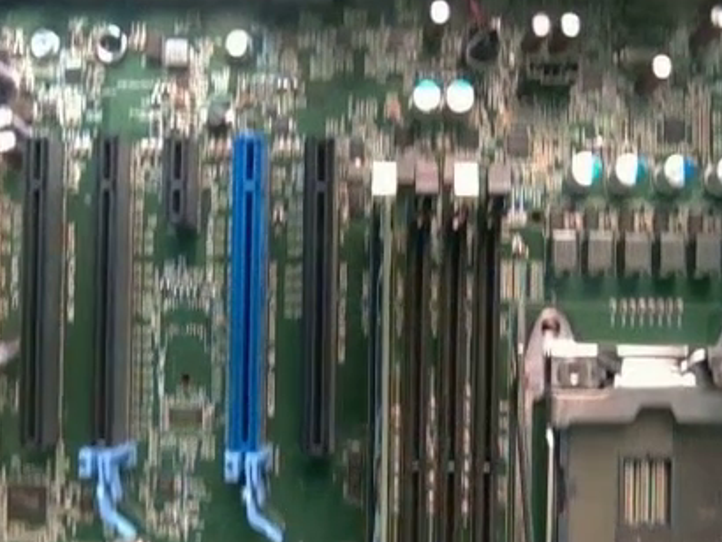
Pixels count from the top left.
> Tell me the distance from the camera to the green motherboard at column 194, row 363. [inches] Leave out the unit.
8.0
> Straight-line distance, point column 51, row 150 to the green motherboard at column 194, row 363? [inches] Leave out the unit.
2.9
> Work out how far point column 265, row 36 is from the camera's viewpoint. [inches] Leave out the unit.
8.4
